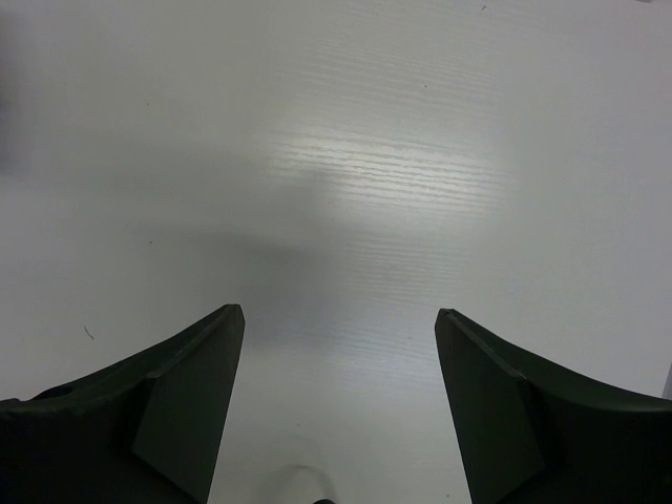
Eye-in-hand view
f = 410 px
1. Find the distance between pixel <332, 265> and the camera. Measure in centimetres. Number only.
29.0
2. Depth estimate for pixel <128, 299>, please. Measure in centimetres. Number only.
28.5
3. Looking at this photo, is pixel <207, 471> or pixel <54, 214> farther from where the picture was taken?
pixel <54, 214>
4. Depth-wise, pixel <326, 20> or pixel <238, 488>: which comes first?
pixel <326, 20>
